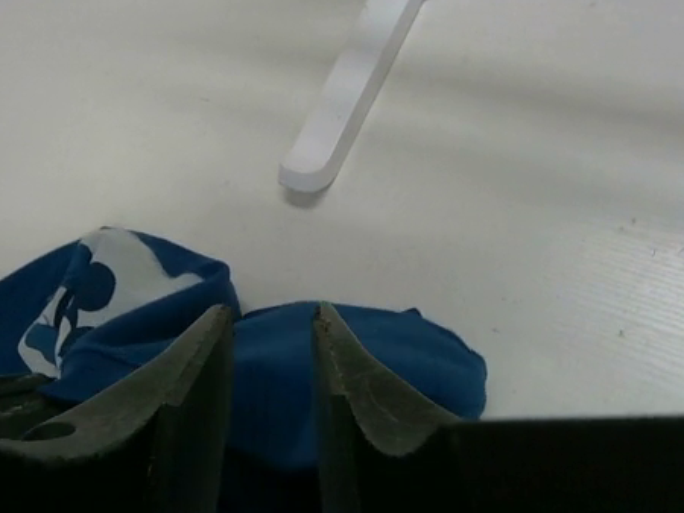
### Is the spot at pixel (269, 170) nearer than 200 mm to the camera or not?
no

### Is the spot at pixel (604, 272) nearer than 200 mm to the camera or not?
no

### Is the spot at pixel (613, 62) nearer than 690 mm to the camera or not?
yes

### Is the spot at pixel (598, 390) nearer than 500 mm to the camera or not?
yes

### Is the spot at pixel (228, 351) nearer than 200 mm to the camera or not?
yes

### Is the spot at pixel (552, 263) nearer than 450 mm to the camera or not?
yes

